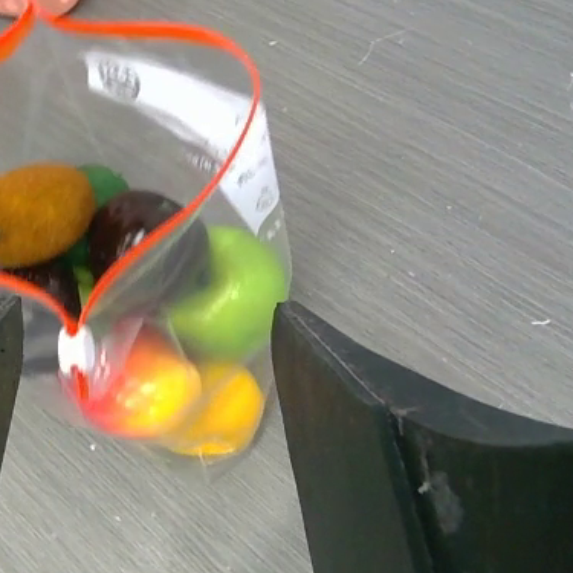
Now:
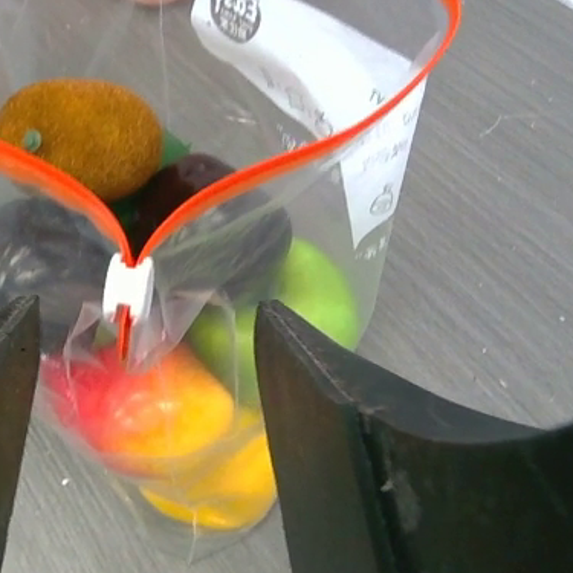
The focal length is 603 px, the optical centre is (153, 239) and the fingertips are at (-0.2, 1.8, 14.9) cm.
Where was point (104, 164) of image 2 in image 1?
[49, 235]
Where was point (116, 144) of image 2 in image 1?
[54, 218]
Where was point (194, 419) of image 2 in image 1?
[171, 390]
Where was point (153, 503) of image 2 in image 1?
[165, 447]
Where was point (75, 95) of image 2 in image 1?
[13, 192]
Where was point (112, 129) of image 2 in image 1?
[47, 208]
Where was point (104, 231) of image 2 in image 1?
[51, 310]
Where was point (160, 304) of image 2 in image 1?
[103, 347]
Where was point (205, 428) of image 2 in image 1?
[181, 393]
